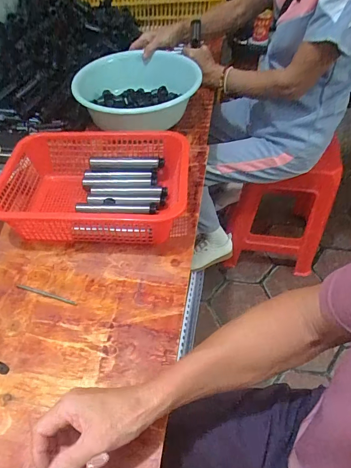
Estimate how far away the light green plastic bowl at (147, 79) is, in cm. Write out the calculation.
Endpoints: (71, 84), (201, 84)
True size ≈ 32.1 cm
Size in pixels = 201 - 71 = 130 px
Focal length ≈ 340 px
Distance = focal length × true size / size in pixels = 340 × 32.1 / 130 = 84.0 cm
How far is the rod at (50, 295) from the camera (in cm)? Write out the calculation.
Endpoints: (17, 285), (76, 303)
True size ≈ 10.3 cm
Size in pixels = √((76 - 17)² + (303 - 285)²) = 62 px
Distance = focal length × true size / size in pixels = 340 × 10.3 / 62 = 56.5 cm
